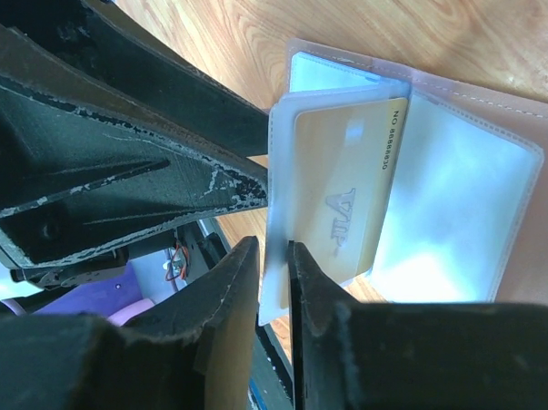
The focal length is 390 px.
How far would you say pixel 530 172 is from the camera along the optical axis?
0.388 feet

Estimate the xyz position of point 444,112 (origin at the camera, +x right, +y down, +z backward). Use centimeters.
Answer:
(6.1, -3.3, -13.6)

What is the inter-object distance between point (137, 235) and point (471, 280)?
12.2 cm

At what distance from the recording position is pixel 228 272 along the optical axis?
10.9 cm

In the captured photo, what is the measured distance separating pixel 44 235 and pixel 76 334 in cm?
11.1

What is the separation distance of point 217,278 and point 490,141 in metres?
0.10

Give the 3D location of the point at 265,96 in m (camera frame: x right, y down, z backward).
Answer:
(-0.005, -0.067, -0.239)

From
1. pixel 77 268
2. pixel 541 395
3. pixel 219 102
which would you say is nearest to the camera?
pixel 541 395

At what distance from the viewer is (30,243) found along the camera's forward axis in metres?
0.12

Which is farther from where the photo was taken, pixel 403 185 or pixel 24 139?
pixel 403 185

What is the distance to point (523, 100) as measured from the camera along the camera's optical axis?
116 mm

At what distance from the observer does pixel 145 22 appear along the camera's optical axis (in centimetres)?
38.4

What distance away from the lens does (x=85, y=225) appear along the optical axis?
0.14 m

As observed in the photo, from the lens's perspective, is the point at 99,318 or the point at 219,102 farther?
the point at 219,102

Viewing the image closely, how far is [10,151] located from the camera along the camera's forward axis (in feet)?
0.37

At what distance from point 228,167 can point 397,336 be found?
0.09 meters

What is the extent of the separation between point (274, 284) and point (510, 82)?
10.6cm

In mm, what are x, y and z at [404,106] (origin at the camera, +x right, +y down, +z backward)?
(50, -38, -147)

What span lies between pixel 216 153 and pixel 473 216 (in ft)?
0.30

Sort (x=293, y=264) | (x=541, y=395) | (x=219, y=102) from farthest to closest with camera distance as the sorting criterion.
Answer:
(x=219, y=102)
(x=293, y=264)
(x=541, y=395)

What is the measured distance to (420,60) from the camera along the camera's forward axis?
0.14 meters

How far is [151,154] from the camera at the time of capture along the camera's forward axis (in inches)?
4.55

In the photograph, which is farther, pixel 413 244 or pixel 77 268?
pixel 77 268
